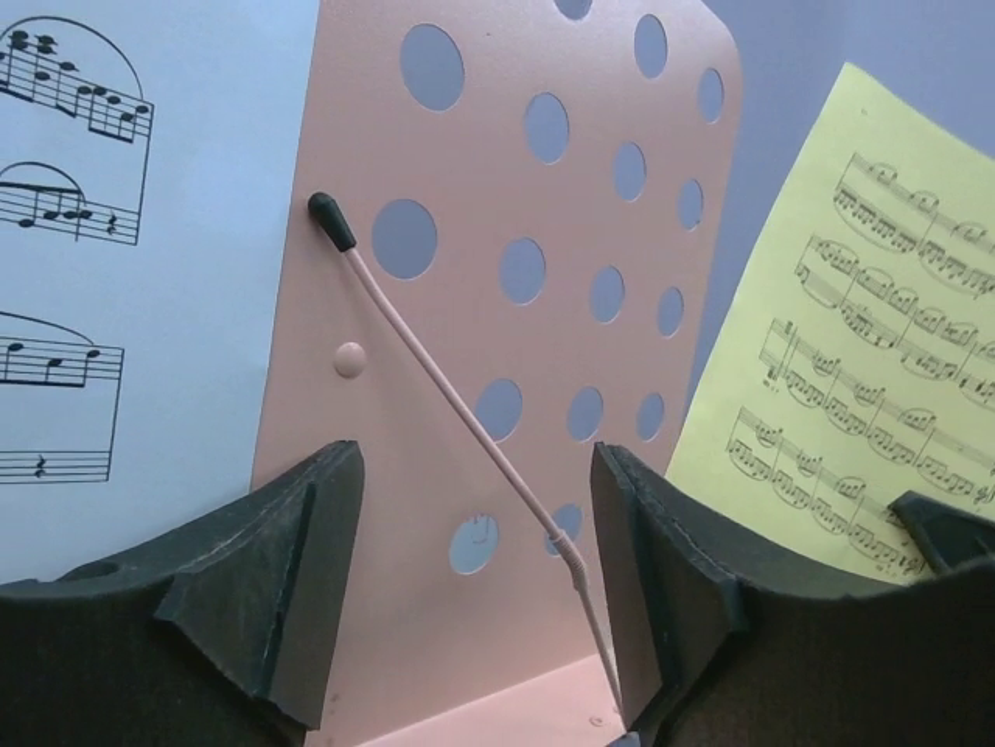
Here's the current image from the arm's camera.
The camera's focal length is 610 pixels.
Prompt: what's the forward distance to the yellow sheet-music page at (844, 397) from the fingertips along the gripper's axis
Tell me briefly.
Response: Roughly 0.11 m.

Prompt: How far is the sheet at (150, 115) in front of your fingers, counting only the gripper's forward direction? Tell me briefly.
Response: Around 0.03 m to go.

Prompt: Determine the left-right offset of the yellow sheet-music page at (844, 397) from the fingertips. Tell me briefly.
Response: 0.18 m right, more or less.

